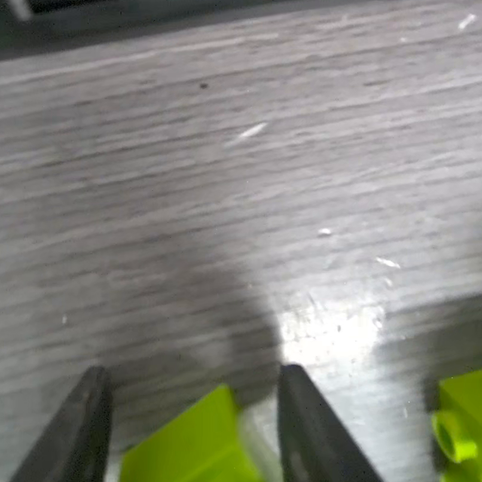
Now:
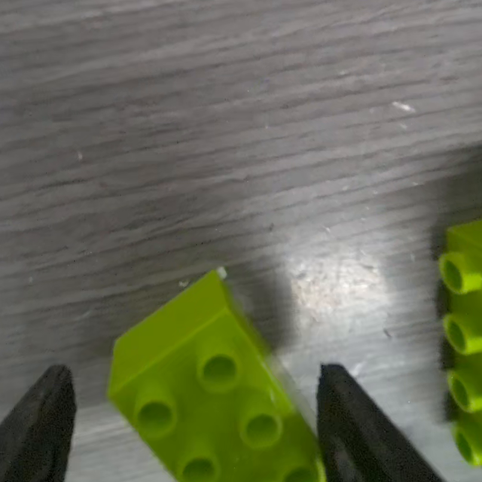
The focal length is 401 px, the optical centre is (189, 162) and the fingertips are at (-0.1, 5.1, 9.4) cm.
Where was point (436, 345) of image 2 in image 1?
out of view
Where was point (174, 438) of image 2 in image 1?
out of view
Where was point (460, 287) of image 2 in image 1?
[453, 453]
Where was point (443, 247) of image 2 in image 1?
[436, 401]
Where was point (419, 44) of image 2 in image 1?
[400, 202]
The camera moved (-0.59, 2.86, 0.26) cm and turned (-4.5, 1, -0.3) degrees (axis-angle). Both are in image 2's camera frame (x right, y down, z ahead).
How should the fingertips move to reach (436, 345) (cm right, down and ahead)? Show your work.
Same point in image 1: out of view, so can't triangulate
Depth by eye ≈ 11.3 cm
Right of the camera ≈ 6.9 cm
Down from the camera ≈ 4.8 cm
From the fingertips = (right, down, depth) - fingertips = (6.9, 4.8, 11.3) - (-0.1, 5.1, 9.4) = (7.0, -0.3, 1.9) cm
Between the fingers? no
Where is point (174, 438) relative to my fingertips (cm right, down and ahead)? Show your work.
Same point in image 1: out of view, so can't triangulate
Depth by eye ≈ 8.2 cm
Right of the camera ≈ -0.3 cm
Down from the camera ≈ 5.3 cm
From the fingertips = (right, down, depth) - fingertips = (-0.3, 5.3, 8.2) - (-0.1, 5.1, 9.4) = (-0.2, 0.2, -1.2) cm
Between the fingers? yes
